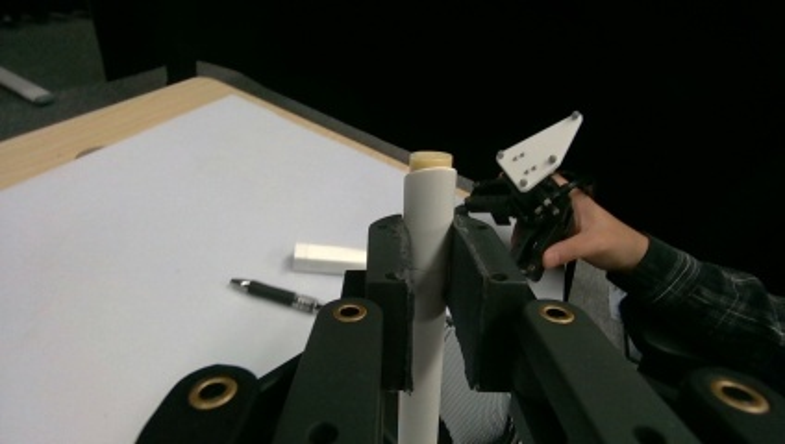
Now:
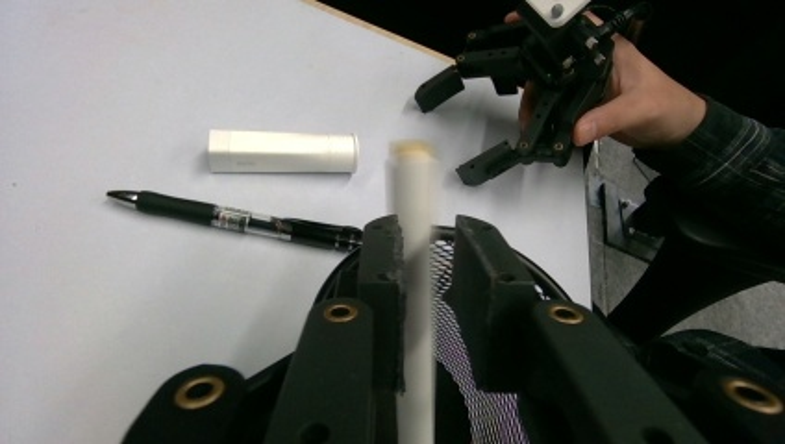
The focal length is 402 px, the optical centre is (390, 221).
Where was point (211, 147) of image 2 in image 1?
[296, 254]
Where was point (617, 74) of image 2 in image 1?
[578, 218]
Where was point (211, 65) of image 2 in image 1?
[295, 196]
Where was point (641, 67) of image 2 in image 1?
[595, 214]
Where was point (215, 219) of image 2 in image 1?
[294, 302]
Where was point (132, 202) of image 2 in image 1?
[245, 286]
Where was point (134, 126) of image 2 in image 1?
[246, 237]
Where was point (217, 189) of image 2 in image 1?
[296, 282]
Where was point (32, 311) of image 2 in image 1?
[186, 350]
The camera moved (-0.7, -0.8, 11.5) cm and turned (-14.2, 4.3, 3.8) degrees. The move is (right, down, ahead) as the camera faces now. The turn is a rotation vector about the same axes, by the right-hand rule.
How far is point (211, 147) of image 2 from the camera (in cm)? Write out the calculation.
In image 1: (296, 254)
Lens distortion: small
With the camera's turn undone = (296, 254) rotated by (14.2, -4.3, -3.8) degrees = (262, 161)
Disparity in x = 262 - 211 = 51 px
Pixels from centre = 262 - 390 = -128 px
Depth = (focal length * move right - pixels from centre * move ahead) / disparity = (402 * (-0.7) - (-128) * 11.5) / 51 = (-281.4 - (-1472)) / 51 = 1190.6 / 51 = 23.3 cm
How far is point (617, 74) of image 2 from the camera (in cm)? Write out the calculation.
In image 1: (578, 218)
Lens distortion: small
With the camera's turn undone = (578, 218) rotated by (14.2, -4.3, -3.8) degrees = (544, 106)
Disparity in x = 544 - 617 = -73 px
Pixels from centre = 544 - 390 = 154 px
Depth = (focal length * move right - pixels from centre * move ahead) / disparity = (402 * (-0.7) - 154 * 11.5) / (-73) = (-281.4 - 1771) / (-73) = -2052.4 / (-73) = 28.1 cm
